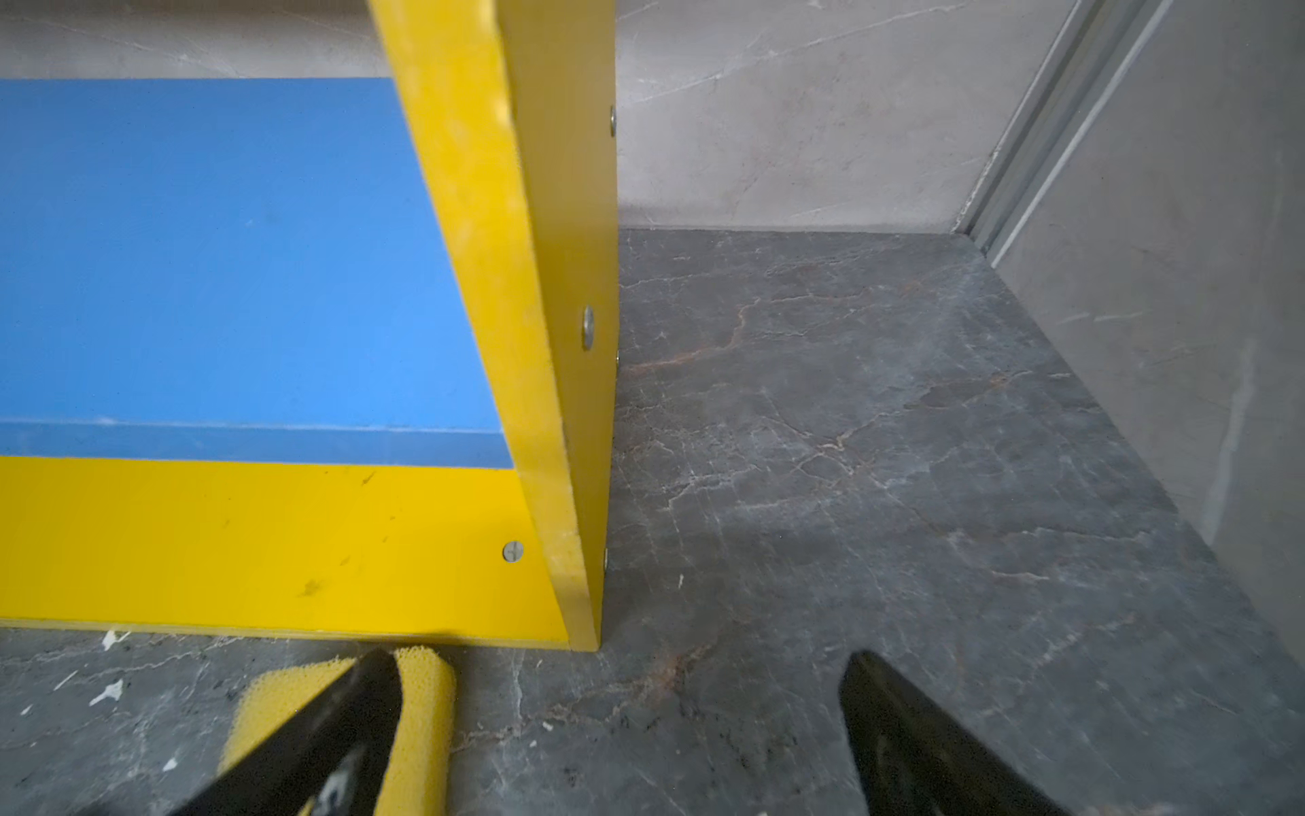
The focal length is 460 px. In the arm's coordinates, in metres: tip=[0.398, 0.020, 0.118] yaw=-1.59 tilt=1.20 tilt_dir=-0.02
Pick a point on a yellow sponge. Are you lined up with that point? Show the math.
Yellow sponge: at (279, 692)
Spot straight below the gripper: (630, 755)
Offset right in the picture ≈ -0.128 m
Offset up in the picture ≈ 0.014 m
Picture right, in the arm's axes = (cos(yaw), sin(yaw)) = (cos(-1.59), sin(-1.59)) = (-0.019, -1.000)
Picture up, in the arm's axes = (-sin(yaw), cos(yaw)) = (1.000, -0.019)
Move = offset right × picture right + offset up × picture up = -0.128 × (-0.019, -1.000) + 0.014 × (1.000, -0.019) = (0.016, 0.128) m
Goal = tip + move = (0.398, 0.020) + (0.016, 0.128) = (0.414, 0.148) m
Distance to move = √(0.016² + 0.128²) = 0.129 m
Lined up (within 0.02 m)? 0.129 ≥ 0.02, so no
